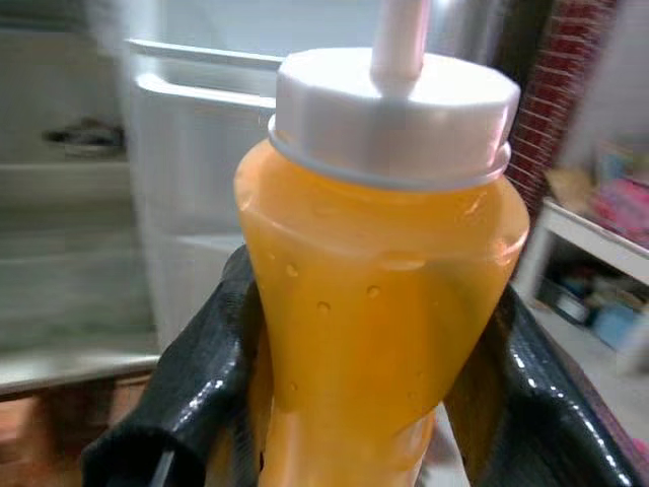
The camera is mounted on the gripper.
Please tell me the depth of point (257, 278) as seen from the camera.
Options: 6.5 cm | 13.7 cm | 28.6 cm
6.5 cm
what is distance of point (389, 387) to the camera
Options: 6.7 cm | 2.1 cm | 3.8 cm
6.7 cm
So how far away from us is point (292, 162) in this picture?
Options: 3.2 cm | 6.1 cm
6.1 cm
